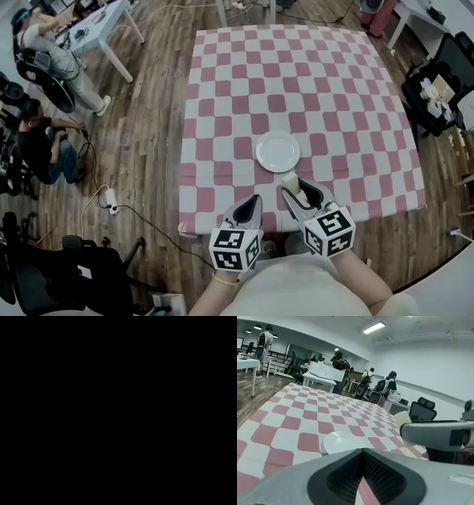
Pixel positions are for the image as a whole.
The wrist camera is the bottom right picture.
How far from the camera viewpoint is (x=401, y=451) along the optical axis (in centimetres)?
40.3

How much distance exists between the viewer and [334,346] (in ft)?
13.824

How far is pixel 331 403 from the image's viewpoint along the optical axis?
682 millimetres

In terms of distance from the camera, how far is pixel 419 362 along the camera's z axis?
2507 mm

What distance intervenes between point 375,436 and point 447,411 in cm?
246.0

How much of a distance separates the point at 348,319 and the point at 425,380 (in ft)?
13.001

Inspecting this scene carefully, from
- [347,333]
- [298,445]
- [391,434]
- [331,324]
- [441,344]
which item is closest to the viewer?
[298,445]

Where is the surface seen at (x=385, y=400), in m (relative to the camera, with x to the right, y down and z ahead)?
(0.799, -0.274, 2.540)

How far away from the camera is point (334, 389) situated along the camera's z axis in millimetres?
2239

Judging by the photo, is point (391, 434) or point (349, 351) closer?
point (391, 434)

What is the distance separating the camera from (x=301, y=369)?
324.7 cm

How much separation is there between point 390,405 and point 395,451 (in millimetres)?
2477

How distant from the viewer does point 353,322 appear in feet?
10.867

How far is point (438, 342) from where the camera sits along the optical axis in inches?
76.07

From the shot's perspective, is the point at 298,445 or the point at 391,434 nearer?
the point at 298,445

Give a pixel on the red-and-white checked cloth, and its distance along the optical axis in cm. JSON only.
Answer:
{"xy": [279, 426], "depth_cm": 28.2}

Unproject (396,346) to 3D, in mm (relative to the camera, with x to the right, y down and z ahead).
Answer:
(1703, -2671, 3404)

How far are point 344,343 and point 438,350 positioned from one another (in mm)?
3842
